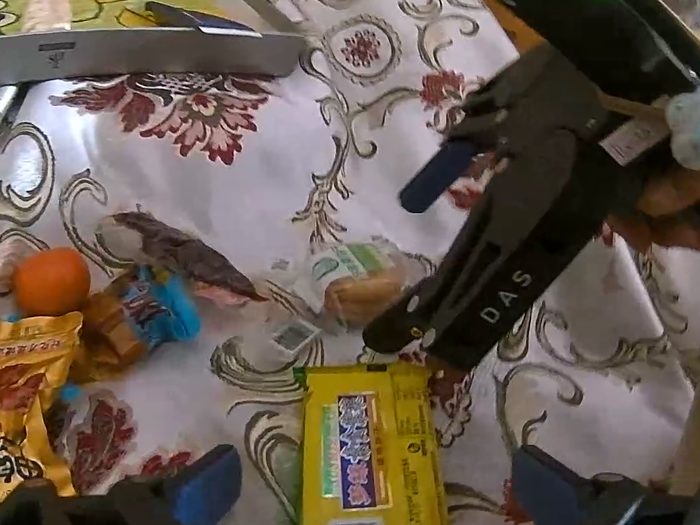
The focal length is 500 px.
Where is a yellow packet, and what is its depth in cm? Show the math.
Location: (377, 469)
Endpoints: (301, 476), (440, 474)
Apparent size = √((440 - 301)² + (476 - 474)²) = 139 px
Real size ≈ 5.0 cm
Depth = focal length · real size / apparent size = 500 · 5.0 / 139 = 18.0 cm
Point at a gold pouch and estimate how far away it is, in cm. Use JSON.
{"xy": [3, 423], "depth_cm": 14.3}
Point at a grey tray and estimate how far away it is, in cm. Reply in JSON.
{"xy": [60, 52], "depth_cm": 22.0}
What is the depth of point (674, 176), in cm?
14.2
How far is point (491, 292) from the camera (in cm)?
15.5
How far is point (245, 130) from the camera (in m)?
0.283
